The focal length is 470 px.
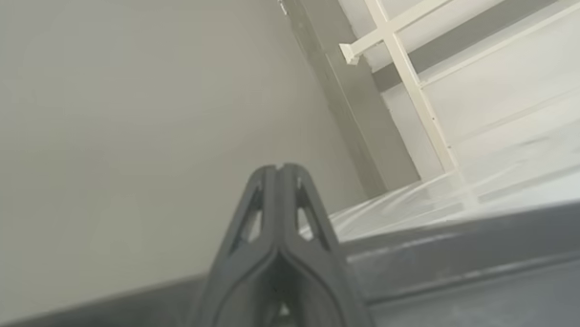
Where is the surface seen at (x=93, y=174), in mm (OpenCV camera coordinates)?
(-286, 17, 680)

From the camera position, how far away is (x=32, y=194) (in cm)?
61.2

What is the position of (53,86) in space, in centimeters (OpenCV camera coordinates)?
(-34.8, -11.2, 67.1)

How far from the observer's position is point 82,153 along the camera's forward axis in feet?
2.220

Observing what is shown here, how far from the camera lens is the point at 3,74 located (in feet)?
2.048

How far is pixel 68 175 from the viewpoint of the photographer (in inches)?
25.68

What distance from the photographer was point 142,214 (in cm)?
72.3

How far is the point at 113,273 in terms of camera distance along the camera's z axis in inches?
25.79

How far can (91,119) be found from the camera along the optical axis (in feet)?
2.293

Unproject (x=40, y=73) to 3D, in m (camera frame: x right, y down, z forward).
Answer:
(-0.365, -0.130, 0.662)

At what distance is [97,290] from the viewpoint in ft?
2.079

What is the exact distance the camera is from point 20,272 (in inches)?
22.70
